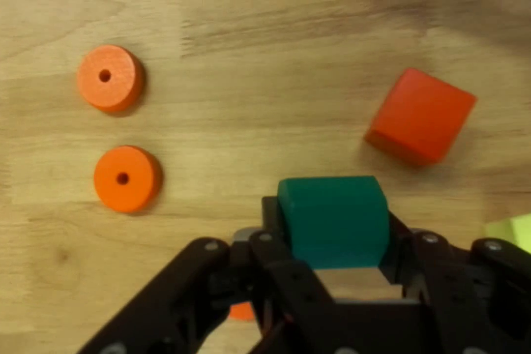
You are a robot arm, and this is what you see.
Q1. Copying the photo's arrangement of the orange disc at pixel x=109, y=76 and the orange block at pixel x=418, y=122 onto a shelf, which side would the orange disc occupy, left or right?
A1. left

Q2. If a tool sweeps the green block at pixel x=335, y=210 rightward in the camera image, does the green block at pixel x=335, y=210 get closer to the orange block at pixel x=418, y=122?
A2. yes

Q3. If I tell someone standing where the camera is to look left of the orange disc to find the green block at pixel x=335, y=210, is that correct advice?
A3. no

Q4. In a Cartesian frame with y pointing up over the image, would subtracting the y of the green block at pixel x=335, y=210 from the y of the orange block at pixel x=418, y=122 give a positive or negative number?
A4. positive

